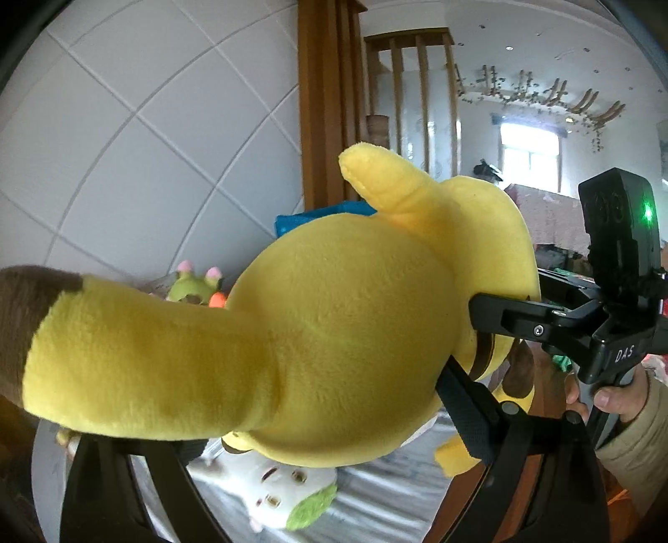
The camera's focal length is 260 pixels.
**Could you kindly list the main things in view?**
I can see a yellow plush toy, a white and green plush toy, a green toy with pink tips, a black gripper, a person's hand, wooden railings, a window and a pale diamond-patterned wall.

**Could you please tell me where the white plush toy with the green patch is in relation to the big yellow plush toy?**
Below the yellow plush toy

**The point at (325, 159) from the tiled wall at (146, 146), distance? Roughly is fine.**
about 81 centimeters

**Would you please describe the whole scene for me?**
A black gripper is holding up a large yellow plush toy in an indoor room, and a person's hand is visible at the right beside the device. Other soft toys lie behind and below it, near a pale wall with a diamond pattern. In the background there are wooden railings, a bright window and a hanging decoration with branches.

